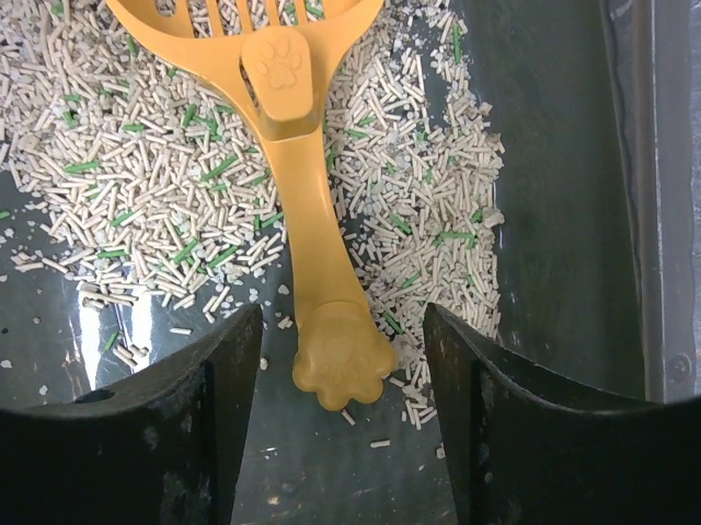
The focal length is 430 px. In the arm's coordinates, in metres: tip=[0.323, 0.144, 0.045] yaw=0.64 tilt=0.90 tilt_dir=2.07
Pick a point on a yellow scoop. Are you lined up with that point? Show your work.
Yellow scoop: at (344, 360)
Going straight down, the gripper lands at: (341, 315)
Error right in the picture ~ 0.001 m
Error up in the picture ~ -0.017 m
Picture right, in the arm's axes = (cos(yaw), sin(yaw)) = (cos(0.64), sin(0.64)) = (0.802, 0.597)
Picture up, in the arm's axes = (-sin(yaw), cos(yaw)) = (-0.597, 0.802)
Move = error right * picture right + error up * picture up = 0.001 * (0.802, 0.597) + (-0.017) * (-0.597, 0.802) = (0.011, -0.013) m
Goal = tip + move = (0.323, 0.144) + (0.011, -0.013) = (0.334, 0.131) m
Length of the move = sqrt(0.011**2 + (-0.013)**2) = 0.017 m
Lined up (within 0.02 m)? 0.017 < 0.02, so yes
